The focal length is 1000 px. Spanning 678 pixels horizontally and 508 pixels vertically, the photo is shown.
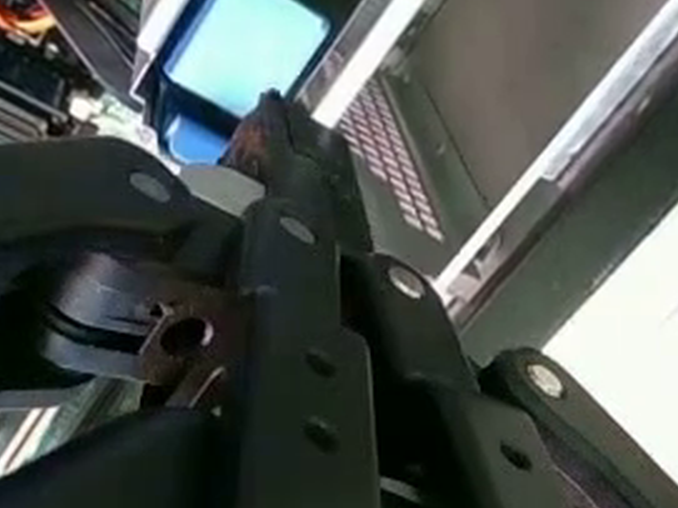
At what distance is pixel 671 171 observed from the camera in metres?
0.20

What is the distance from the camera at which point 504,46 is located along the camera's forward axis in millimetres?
293

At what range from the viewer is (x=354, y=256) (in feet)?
0.44

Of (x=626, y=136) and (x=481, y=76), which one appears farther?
(x=481, y=76)

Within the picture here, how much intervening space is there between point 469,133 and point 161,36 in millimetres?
116

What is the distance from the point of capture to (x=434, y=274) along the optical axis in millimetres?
224

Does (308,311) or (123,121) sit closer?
(308,311)

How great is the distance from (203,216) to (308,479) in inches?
1.88

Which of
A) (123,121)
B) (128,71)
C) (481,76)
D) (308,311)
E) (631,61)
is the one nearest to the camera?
(308,311)

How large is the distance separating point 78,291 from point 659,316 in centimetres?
37.6

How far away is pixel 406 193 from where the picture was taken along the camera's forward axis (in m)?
0.26

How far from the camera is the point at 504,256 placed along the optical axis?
0.21 m

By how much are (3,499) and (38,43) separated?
26.8 cm

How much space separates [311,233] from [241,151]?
37 millimetres

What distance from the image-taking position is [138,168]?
0.387ft

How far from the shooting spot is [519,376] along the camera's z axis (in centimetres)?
12.5

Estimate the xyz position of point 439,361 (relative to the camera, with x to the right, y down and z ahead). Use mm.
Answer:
(11, 13, 119)

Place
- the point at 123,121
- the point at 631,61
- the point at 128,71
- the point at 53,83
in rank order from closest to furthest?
the point at 631,61 < the point at 128,71 < the point at 53,83 < the point at 123,121

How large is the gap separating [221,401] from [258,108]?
0.252 feet

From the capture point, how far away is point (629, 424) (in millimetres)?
479

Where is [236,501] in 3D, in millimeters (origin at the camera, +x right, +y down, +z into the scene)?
(-8, 19, 75)

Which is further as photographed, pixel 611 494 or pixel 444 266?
pixel 444 266

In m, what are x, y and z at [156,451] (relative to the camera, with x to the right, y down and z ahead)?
(-0.016, 0.017, 0.085)
